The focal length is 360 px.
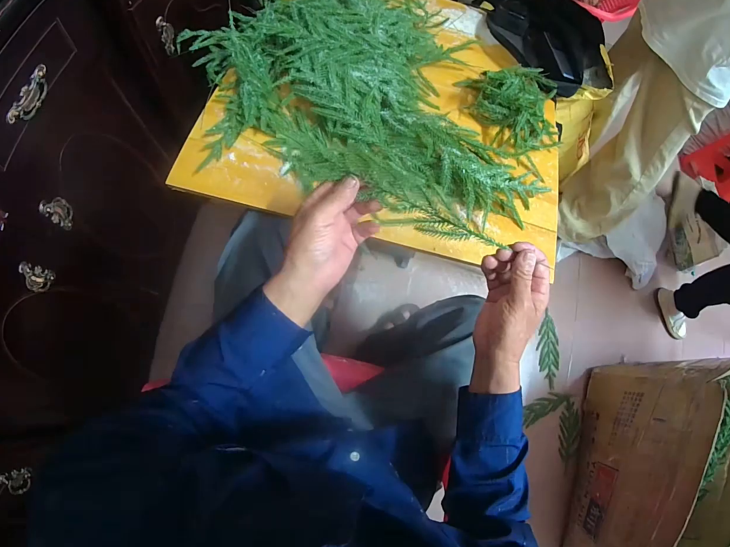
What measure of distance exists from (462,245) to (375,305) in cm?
52.4

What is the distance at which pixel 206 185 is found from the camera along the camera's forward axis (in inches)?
18.89

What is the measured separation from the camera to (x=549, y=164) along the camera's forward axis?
0.532 meters

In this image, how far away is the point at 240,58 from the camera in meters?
0.478

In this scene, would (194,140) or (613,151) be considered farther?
(613,151)

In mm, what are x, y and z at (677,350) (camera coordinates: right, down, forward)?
(1254, 352, 1049)

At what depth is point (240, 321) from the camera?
0.363m

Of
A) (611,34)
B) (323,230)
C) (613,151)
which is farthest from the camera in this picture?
(611,34)

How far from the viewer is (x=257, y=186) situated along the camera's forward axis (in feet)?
1.578

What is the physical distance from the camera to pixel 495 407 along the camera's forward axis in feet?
1.169

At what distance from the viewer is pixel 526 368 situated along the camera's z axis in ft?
3.225

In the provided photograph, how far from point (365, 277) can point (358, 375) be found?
0.412 metres

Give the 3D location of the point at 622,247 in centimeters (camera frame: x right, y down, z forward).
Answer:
(84.5, -7.1, 97.6)

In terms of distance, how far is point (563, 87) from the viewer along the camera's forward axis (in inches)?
21.50

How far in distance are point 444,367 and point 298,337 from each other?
21.1 centimetres

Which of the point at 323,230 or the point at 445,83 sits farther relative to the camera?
the point at 445,83

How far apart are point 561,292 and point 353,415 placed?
0.846 meters

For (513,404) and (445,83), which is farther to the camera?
(445,83)

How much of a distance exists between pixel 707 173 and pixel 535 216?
1.578m

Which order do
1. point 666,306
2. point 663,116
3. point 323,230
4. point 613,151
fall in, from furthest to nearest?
point 666,306
point 613,151
point 663,116
point 323,230

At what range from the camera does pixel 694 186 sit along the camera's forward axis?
867mm

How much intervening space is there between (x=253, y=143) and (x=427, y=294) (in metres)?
0.649

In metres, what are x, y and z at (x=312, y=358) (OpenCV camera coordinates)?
(-0.073, 0.116, 0.484)
